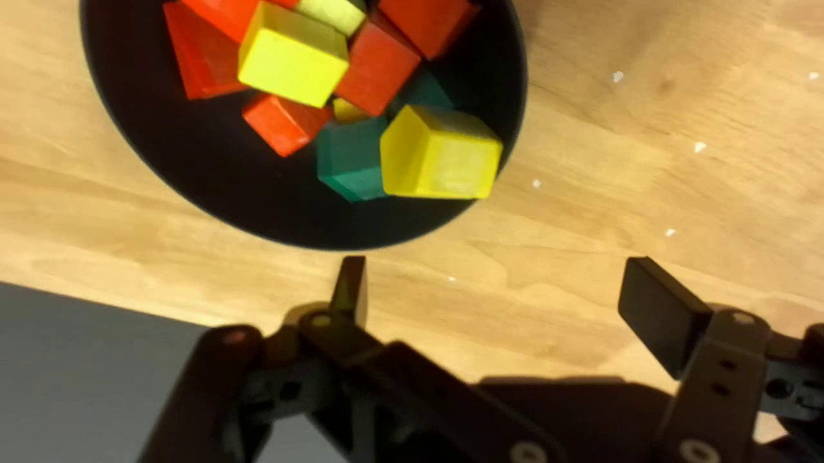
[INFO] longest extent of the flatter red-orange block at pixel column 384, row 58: 1.5 inches.
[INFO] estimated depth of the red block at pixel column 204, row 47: 7.9 inches.
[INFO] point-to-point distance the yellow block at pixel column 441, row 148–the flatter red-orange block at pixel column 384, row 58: 2.0 inches.
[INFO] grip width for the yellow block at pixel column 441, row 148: 2.1 inches.
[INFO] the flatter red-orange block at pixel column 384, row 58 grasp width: 1.1 inches.
